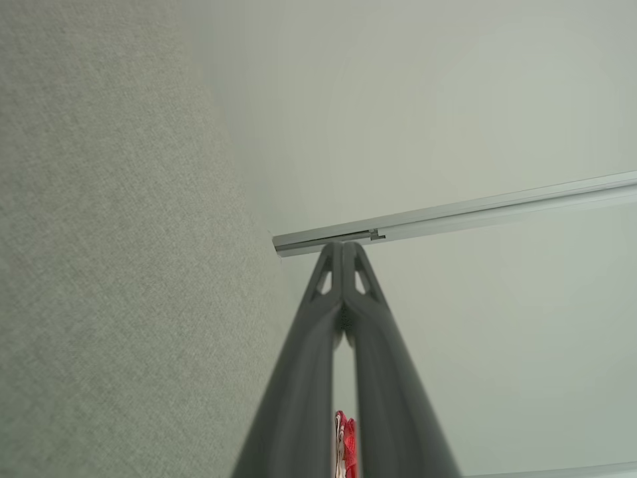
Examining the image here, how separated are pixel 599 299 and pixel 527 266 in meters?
0.226

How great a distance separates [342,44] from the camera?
1.921 ft

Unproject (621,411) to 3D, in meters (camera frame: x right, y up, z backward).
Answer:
(0.954, -0.552, -0.917)

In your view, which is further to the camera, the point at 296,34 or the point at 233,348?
the point at 296,34

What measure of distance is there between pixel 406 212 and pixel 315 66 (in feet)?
1.169

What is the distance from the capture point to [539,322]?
31.83 inches

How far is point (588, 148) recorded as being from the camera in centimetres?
59.7

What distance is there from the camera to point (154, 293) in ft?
0.750

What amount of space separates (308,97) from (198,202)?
43.3cm

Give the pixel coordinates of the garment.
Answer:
[344, 441]

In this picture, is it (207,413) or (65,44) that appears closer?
(65,44)

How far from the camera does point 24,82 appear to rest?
17.0 centimetres

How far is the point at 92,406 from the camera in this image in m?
0.177

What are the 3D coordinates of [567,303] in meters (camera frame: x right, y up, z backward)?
(0.638, -0.167, -0.770)

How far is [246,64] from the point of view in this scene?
62.8 centimetres

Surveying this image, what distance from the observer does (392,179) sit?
69.0 cm

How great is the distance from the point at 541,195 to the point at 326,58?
1.752 ft
